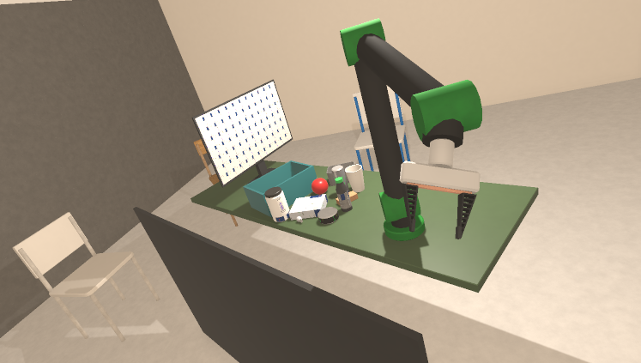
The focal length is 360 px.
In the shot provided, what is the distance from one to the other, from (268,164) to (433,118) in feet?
5.461

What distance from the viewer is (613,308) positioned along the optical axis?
67.82 inches

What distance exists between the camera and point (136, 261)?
259.6 cm

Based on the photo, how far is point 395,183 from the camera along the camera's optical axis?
1.160m

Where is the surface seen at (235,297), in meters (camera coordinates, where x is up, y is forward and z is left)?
(-0.469, 1.426, 0.345)

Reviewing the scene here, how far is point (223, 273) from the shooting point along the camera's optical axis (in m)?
1.377

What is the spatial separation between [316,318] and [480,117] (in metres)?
0.673

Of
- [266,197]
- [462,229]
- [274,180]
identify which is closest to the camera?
[462,229]

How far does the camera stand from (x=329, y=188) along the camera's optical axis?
1733 millimetres

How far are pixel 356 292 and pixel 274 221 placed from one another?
3.141 ft

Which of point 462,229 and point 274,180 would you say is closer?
point 462,229

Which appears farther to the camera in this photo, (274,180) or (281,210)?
(274,180)

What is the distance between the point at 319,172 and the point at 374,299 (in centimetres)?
86.0

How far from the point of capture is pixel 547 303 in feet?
6.030

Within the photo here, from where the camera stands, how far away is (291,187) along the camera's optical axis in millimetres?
1666

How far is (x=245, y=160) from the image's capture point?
76.30 inches

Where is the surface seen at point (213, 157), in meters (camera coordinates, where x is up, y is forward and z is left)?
(0.120, 1.765, 0.538)

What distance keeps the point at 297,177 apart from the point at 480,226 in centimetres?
82.3

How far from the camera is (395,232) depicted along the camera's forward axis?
121.2cm

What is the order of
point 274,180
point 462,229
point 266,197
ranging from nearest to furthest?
1. point 462,229
2. point 266,197
3. point 274,180

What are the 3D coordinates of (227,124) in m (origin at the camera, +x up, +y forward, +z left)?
(0.298, 1.832, 0.482)

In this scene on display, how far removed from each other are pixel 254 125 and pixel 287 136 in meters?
0.283
